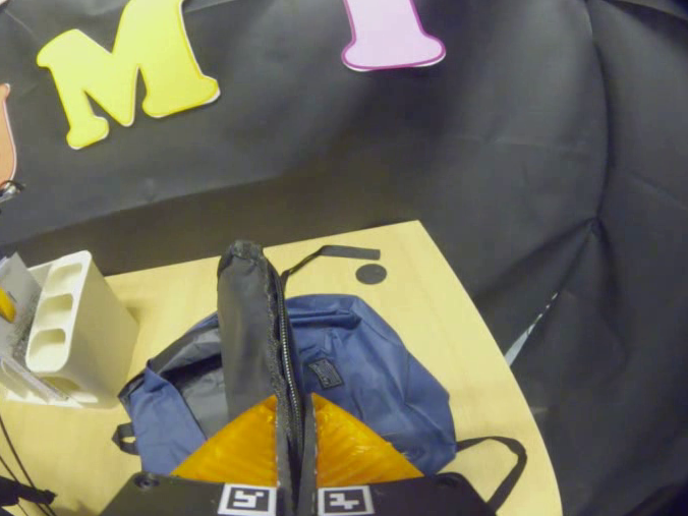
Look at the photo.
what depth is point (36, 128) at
The depth of point (36, 128) is 45.6 cm.

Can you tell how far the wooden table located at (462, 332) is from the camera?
The camera sees the wooden table located at (462, 332) at a depth of 49.5 cm.

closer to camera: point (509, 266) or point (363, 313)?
Measured from the camera, the closer of point (509, 266) and point (363, 313) is point (363, 313).

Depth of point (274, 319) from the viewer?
The distance between the lens and point (274, 319) is 15.8 cm.

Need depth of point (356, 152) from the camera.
The distance between the camera and point (356, 152) comes out to 59.3 cm.

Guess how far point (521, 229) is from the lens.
The camera sees point (521, 229) at a depth of 68.2 cm.

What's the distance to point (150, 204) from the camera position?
The distance between the camera and point (150, 204) comes out to 60.9 cm.

